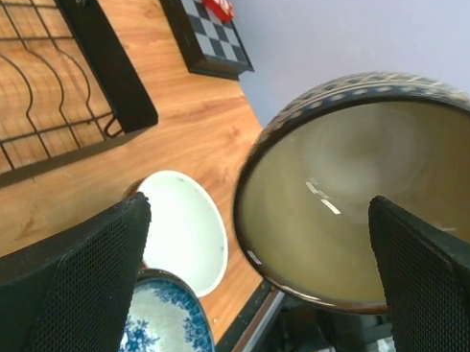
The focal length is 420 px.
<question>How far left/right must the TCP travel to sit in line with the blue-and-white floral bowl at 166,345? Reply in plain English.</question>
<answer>It's 0.071 metres to the left.</answer>
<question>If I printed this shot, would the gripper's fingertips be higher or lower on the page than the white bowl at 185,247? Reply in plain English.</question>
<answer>The gripper's fingertips are higher in the shot.</answer>
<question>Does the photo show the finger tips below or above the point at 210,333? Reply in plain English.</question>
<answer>The finger tips appear above the point at 210,333 in the photo.</answer>
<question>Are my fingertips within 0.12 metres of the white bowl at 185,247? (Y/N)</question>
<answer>N</answer>
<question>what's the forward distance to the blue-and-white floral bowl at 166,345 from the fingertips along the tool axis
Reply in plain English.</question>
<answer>0.006 metres or so.</answer>
